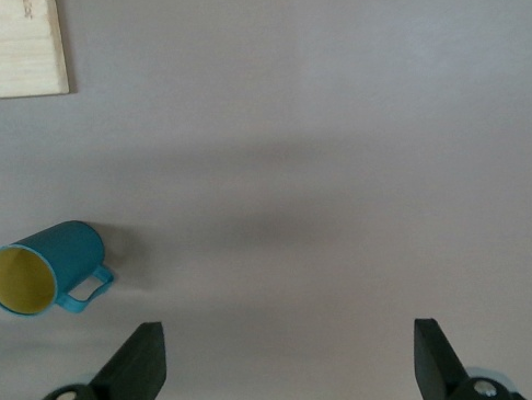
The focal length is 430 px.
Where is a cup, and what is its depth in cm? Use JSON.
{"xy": [32, 273], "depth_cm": 48.3}
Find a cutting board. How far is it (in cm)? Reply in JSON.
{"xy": [14, 57], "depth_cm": 47.4}
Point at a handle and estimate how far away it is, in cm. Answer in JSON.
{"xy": [68, 303], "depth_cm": 47.0}
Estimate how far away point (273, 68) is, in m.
0.479
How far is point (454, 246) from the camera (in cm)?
50.0
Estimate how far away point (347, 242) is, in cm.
51.0
